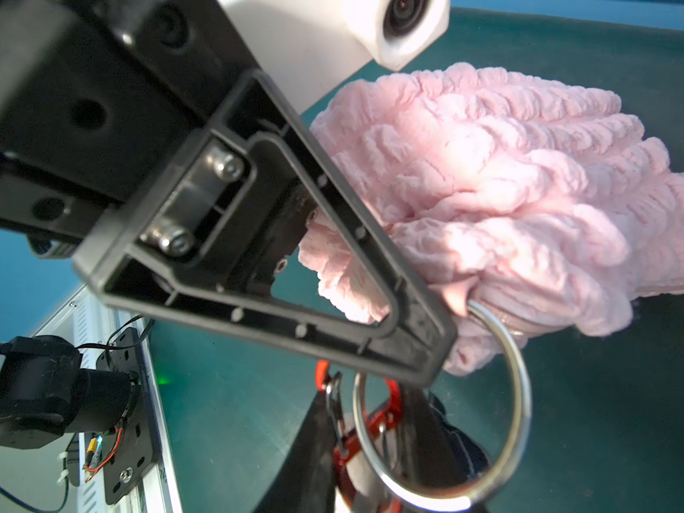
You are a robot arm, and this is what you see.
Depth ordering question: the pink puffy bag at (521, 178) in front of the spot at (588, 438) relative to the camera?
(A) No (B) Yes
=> (B)
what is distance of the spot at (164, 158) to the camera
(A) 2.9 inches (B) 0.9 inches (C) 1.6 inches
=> (A)
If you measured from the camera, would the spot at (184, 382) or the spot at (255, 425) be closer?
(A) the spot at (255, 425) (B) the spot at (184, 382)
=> (A)
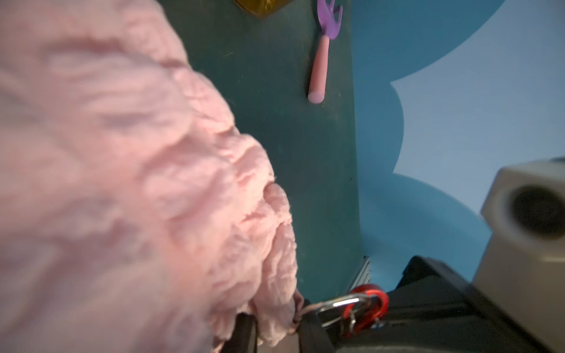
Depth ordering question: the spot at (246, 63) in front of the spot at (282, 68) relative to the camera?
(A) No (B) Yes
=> (B)
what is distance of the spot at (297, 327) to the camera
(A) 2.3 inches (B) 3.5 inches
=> (B)
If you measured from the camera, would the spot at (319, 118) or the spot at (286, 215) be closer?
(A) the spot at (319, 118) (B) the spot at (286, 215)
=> (B)
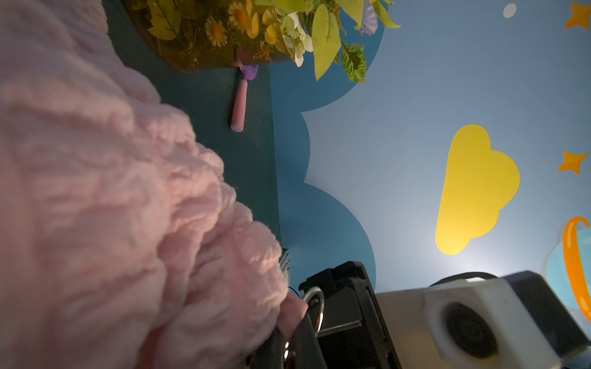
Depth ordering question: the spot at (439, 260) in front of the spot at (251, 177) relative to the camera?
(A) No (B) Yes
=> (A)
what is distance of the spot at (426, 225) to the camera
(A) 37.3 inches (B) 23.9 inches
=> (B)
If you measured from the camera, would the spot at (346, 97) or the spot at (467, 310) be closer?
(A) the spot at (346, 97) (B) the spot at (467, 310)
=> (B)
